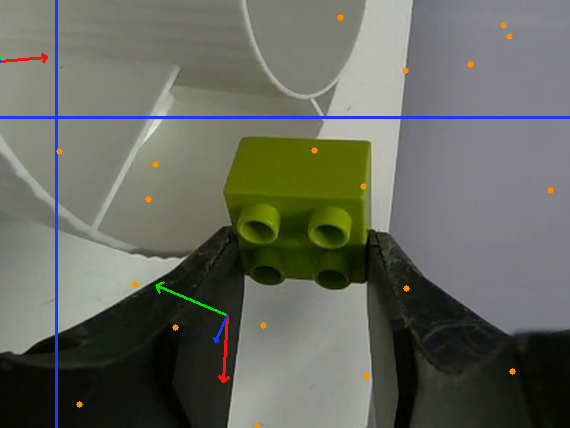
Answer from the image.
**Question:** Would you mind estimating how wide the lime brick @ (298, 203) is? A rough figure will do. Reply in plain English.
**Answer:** In reality, the lime brick @ (298, 203) is 3 cm wide.

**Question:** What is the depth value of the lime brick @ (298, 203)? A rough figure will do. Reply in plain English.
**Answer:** Looking through the camera, the lime brick @ (298, 203) is about 12 cm away.

